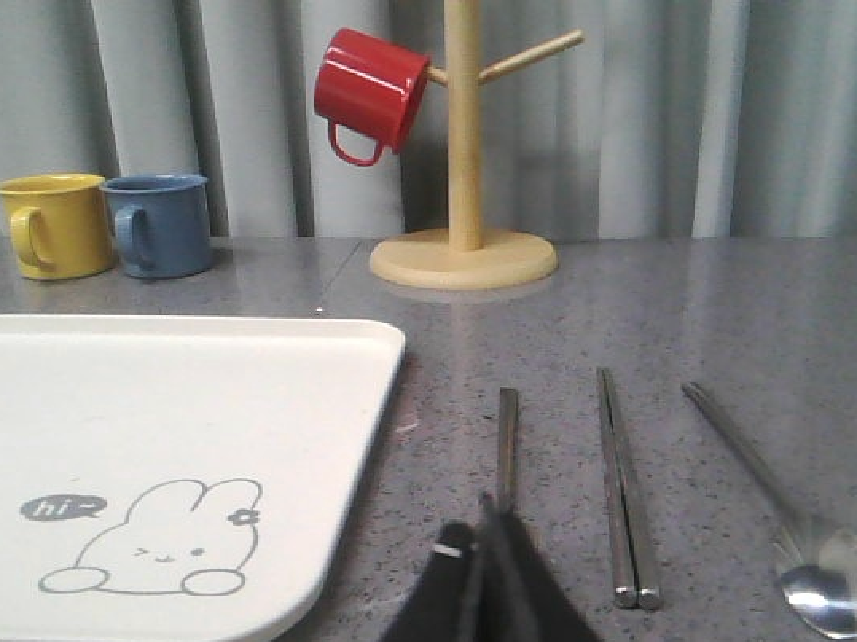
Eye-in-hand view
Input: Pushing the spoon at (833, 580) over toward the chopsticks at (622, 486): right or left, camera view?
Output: Left.
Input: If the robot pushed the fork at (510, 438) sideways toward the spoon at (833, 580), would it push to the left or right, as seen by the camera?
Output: Right.
